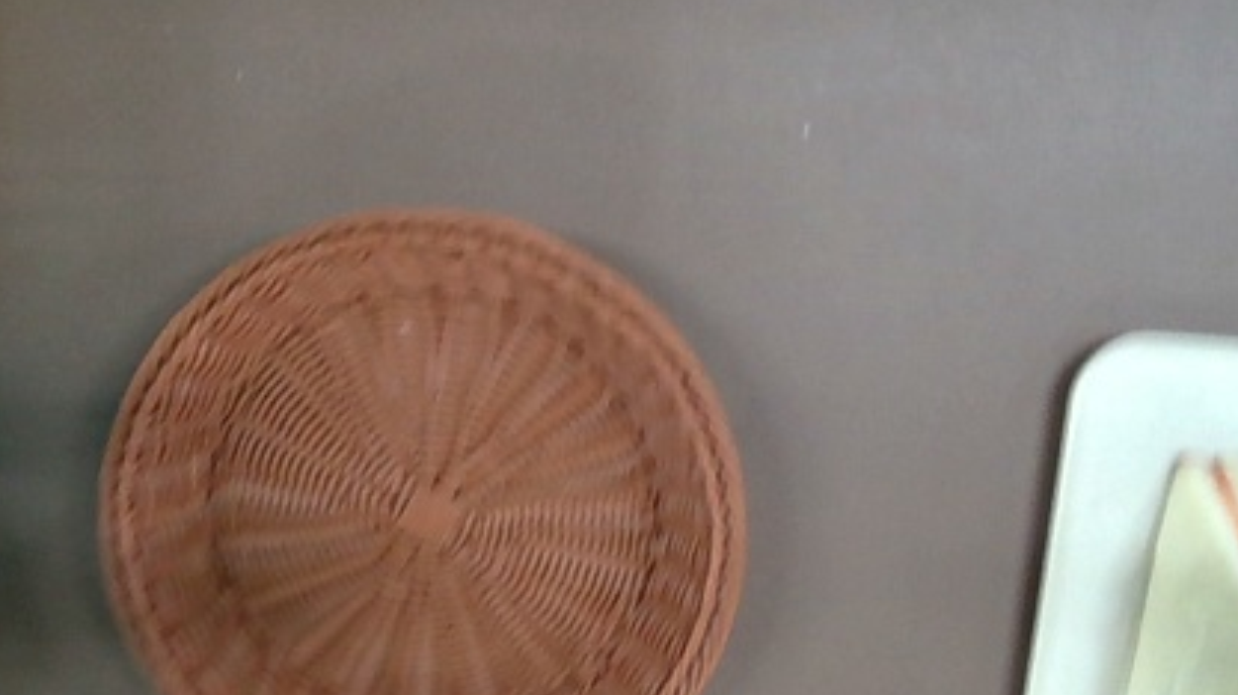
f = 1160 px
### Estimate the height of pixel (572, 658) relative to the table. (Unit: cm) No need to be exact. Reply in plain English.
It's 2 cm up.

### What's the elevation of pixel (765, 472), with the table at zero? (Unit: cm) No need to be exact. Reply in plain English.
It's 0 cm up.

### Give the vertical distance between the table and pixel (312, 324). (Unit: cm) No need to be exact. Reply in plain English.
Its height is 2 cm.

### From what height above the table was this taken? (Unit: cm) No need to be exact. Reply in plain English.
It's 56 cm up.

